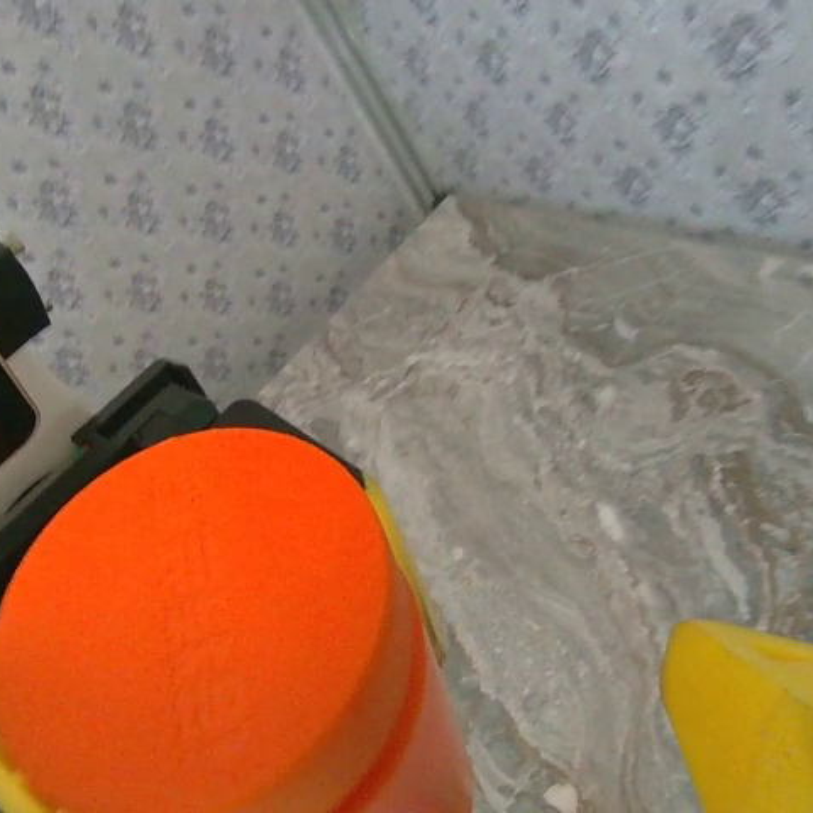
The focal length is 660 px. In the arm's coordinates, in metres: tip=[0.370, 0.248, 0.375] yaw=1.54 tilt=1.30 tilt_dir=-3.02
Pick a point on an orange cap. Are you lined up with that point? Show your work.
Orange cap: at (204, 644)
Where the gripper would land, going straight down: (336, 657)
Offset right in the picture ~ -0.002 m
Offset up in the picture ~ -0.009 m
Picture right, in the arm's axes = (cos(yaw), sin(yaw)) = (cos(1.54), sin(1.54)) = (0.031, 1.000)
Picture up, in the arm's axes = (-sin(yaw), cos(yaw)) = (-1.000, 0.031)
Move = offset right * picture right + offset up * picture up = -0.002 * (0.031, 1.000) + (-0.009) * (-1.000, 0.031) = (0.009, -0.002) m
Goal = tip + move = (0.370, 0.248) + (0.009, -0.002) = (0.379, 0.246) m
Distance to move = sqrt(0.009**2 + (-0.002)**2) = 0.009 m
Lined up (within 0.02 m)? 0.009 < 0.02, so yes
